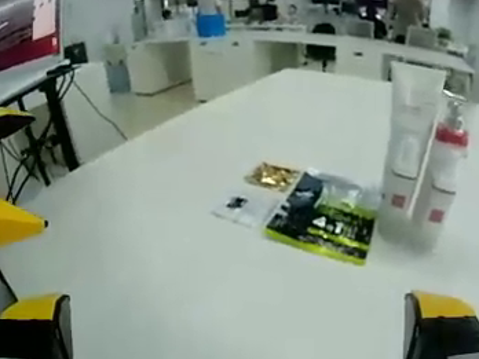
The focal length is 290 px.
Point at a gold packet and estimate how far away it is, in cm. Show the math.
Location: (271, 176)
Endpoints: (252, 171), (294, 182)
Size in the image = √((294 - 252)² + (182 - 171)²) = 43 px
Real size ≈ 6.7 cm
Distance = focal length · real size / size in the image = 290 · 6.7 / 43 = 45.2 cm
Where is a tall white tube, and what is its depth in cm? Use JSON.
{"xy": [409, 142], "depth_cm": 25.6}
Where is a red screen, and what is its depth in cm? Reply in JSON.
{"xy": [28, 11], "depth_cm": 44.1}
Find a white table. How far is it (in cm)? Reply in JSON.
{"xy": [248, 314], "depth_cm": 23.9}
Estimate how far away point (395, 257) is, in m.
0.28
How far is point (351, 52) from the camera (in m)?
2.12
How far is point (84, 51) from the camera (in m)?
3.80
